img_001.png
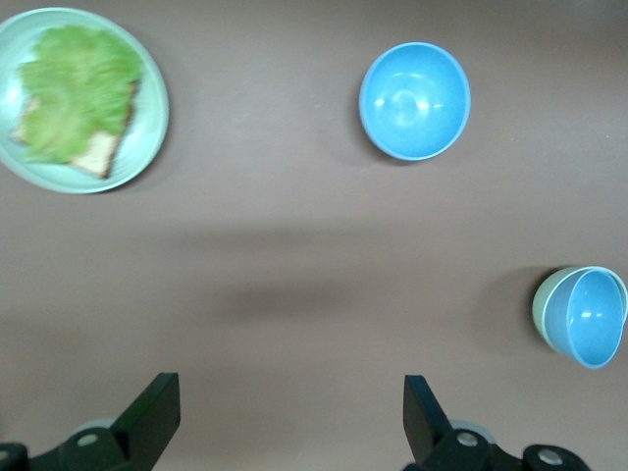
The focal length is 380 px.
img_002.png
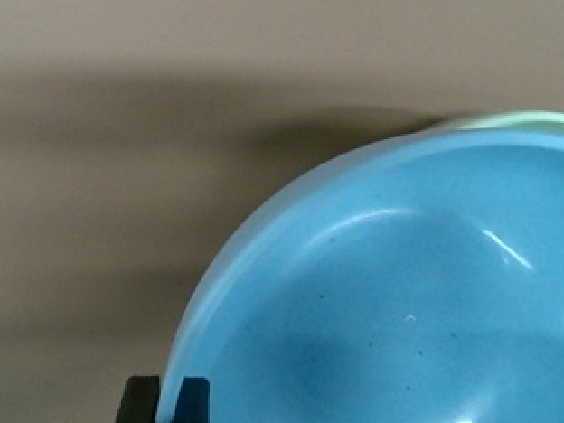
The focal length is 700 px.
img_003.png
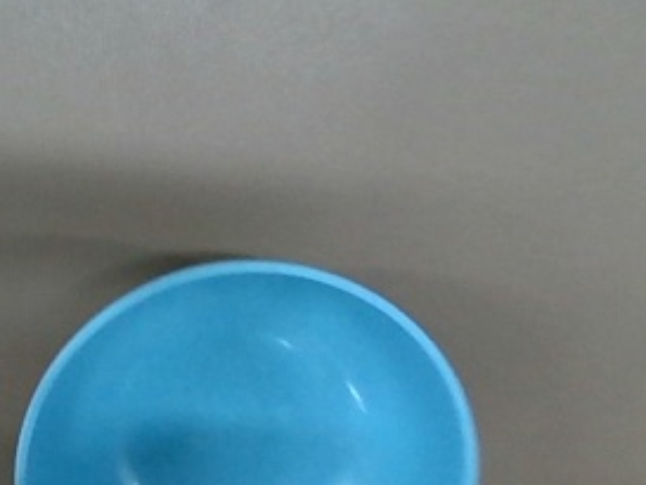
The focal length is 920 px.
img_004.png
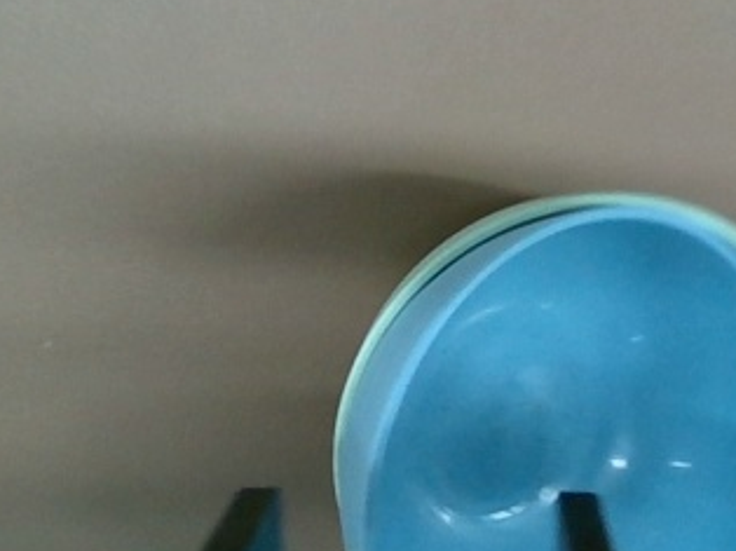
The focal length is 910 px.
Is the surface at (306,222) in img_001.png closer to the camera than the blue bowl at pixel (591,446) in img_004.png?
Nope.
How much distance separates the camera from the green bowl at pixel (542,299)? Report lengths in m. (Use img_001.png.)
0.542 m.
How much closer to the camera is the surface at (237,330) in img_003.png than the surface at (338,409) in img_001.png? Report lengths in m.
0.282 m.
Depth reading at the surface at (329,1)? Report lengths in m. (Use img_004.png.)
0.252 m.
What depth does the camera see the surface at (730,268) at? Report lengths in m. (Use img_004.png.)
0.221 m.
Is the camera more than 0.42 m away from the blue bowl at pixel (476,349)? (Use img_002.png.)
Nope.
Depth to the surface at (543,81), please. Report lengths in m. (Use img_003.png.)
0.311 m.
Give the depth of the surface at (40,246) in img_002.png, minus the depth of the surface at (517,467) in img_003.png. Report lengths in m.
-0.059 m.
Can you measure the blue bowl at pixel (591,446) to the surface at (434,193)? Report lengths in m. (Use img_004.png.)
0.089 m.
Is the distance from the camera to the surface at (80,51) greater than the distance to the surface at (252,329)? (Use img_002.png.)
Yep.
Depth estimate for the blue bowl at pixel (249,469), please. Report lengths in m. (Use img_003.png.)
0.302 m.
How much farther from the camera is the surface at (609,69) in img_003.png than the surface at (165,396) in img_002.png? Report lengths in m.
0.164 m.
